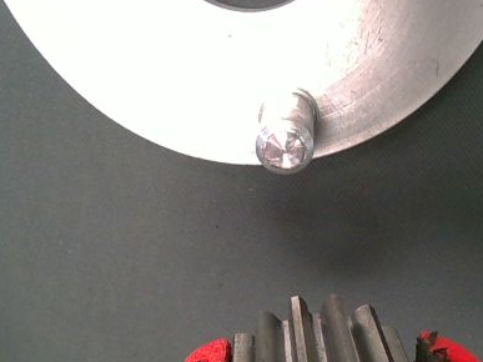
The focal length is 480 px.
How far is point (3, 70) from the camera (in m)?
0.131
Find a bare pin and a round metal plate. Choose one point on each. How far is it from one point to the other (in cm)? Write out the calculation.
Bare pin: at (287, 141), depth ≈ 11.4 cm
Round metal plate: at (127, 68), depth ≈ 12.3 cm
Offset across the image ≈ 4.6 cm
Depth offset = 12.3 − 11.4 = 0.9 cm
Straight-line distance = √(offset across the image² + depth offset²) = √(4.6² + 0.9²) = 4.7 cm
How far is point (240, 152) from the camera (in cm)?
13.4
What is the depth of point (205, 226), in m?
0.155
